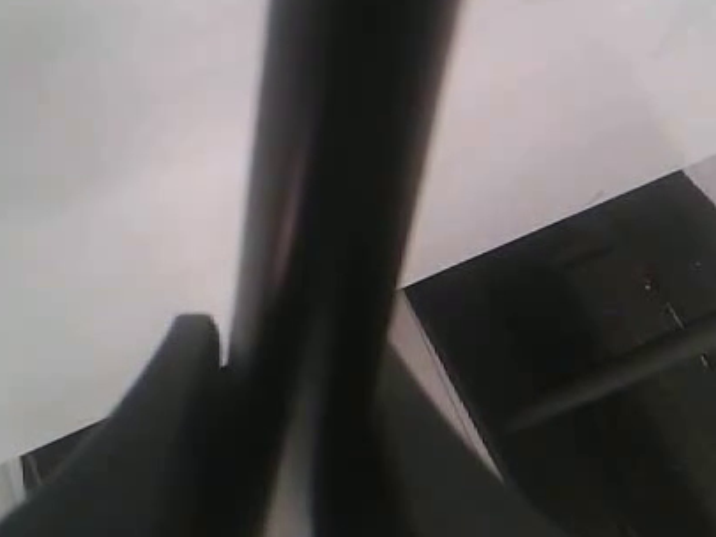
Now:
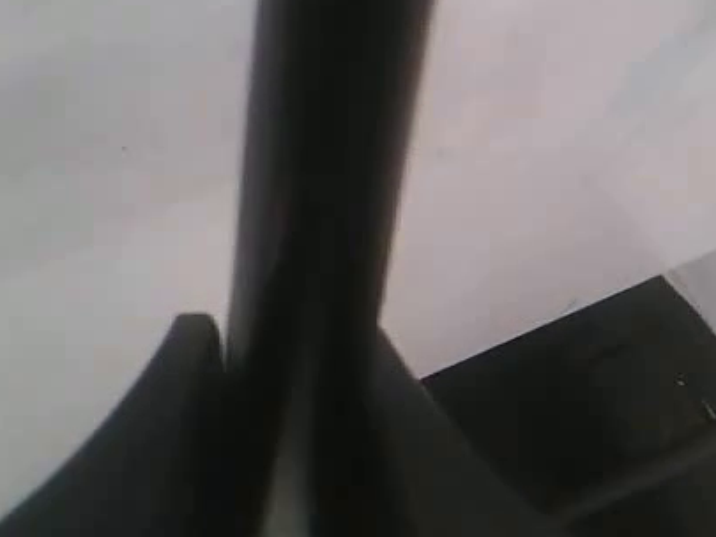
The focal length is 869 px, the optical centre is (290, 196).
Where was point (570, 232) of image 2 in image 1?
[616, 113]
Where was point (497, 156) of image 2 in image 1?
[574, 6]
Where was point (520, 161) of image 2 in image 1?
[595, 16]
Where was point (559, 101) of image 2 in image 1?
out of view
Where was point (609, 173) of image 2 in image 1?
[674, 42]
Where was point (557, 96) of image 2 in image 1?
out of view
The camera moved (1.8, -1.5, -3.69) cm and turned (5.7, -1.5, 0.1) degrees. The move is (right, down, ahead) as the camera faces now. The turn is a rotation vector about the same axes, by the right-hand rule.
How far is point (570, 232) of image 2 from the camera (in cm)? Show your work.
Match in image 1: (616, 113)
Lens distortion: small
Corrected for the turn = (616, 113) rotated by (-5.7, 1.5, -0.1) degrees = (641, 199)
Disparity in x = 641 - 570 = 71 px
Pixels from centre = 641 - 290 = 351 px
Depth = (focal length × move right - pixels from centre × move ahead) / disparity = (869 × 1.8 - 351 × (-3.69)) / 71 = (1564.2 - (-1295.19)) / 71 = 2859.39 / 71 = 40.3 cm
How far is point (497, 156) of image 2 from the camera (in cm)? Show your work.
Match in image 1: (574, 6)
Lens distortion: small
Corrected for the turn = (574, 6) rotated by (-5.7, 1.5, -0.1) degrees = (594, 93)
Disparity in x = 594 - 497 = 97 px
Pixels from centre = 594 - 290 = 304 px
Depth = (focal length × move right - pixels from centre × move ahead) / disparity = (869 × 1.8 - 304 × (-3.69)) / 97 = (1564.2 - (-1121.76)) / 97 = 2685.96 / 97 = 27.7 cm
